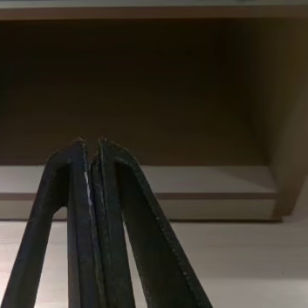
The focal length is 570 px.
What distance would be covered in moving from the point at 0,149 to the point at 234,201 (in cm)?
44.3

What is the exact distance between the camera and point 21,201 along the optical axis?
1000mm

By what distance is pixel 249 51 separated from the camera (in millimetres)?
1205

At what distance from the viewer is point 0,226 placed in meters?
1.013

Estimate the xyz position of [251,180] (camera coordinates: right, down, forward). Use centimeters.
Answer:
(16.9, 4.9, 107.5)

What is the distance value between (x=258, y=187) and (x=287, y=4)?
1.130 ft

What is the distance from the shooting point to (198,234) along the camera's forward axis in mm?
1061

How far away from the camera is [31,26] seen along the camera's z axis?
4.481 feet

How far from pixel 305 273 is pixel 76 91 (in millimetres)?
575

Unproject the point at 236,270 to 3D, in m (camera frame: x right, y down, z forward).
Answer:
(0.135, 0.198, 1.009)

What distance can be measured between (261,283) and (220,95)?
0.433 metres

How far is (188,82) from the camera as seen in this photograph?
1287 mm

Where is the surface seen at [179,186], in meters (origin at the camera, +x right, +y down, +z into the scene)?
(0.041, 0.057, 1.044)

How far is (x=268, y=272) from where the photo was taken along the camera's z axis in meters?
1.011

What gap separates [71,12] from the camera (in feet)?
2.628

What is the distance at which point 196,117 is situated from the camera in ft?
3.922
